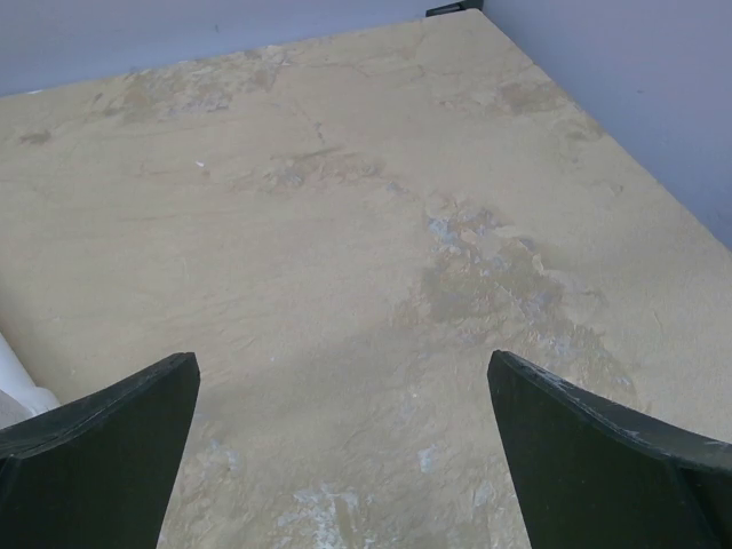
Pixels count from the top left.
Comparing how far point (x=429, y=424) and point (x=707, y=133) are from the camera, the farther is point (x=707, y=133).
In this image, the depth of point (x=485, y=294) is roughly 28 cm.
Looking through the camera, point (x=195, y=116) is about 38 cm away.
